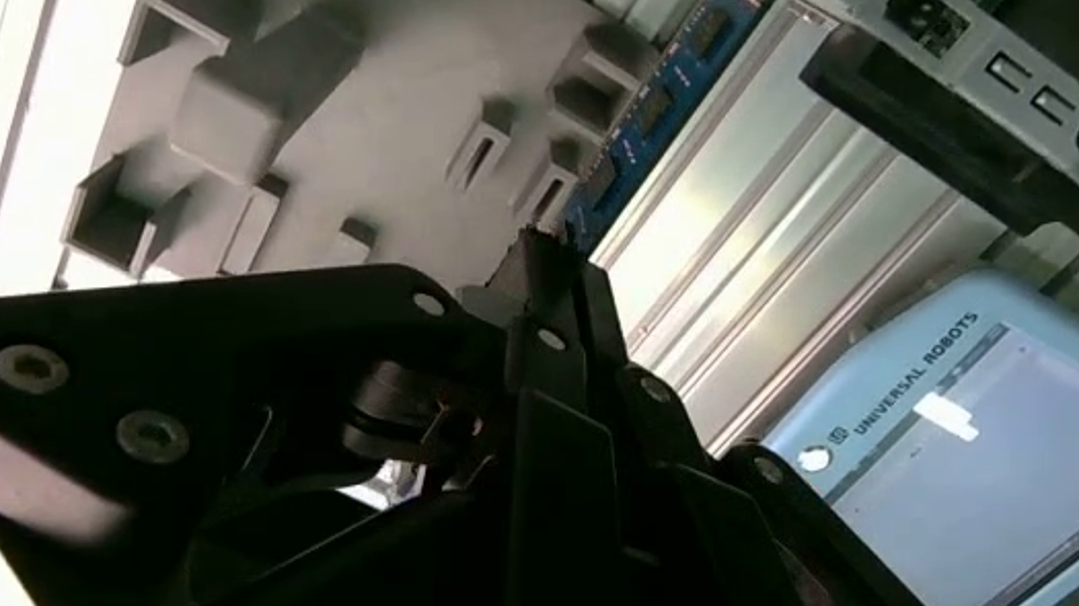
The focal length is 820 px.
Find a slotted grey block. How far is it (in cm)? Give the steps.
Position in the image: (200, 3)
Endpoints: (130, 21), (258, 7)
Apparent span = sqrt((258 - 130)^2 + (21 - 7)^2) = 129 px
Physical span: about 5.5 cm
Depth = focal length * physical span / apparent span = 820 * 5.5 / 129 = 35.0 cm
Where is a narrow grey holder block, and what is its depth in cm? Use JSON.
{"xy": [114, 229], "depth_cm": 38.6}
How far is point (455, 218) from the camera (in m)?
0.395
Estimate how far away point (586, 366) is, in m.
0.132
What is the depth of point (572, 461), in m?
0.094
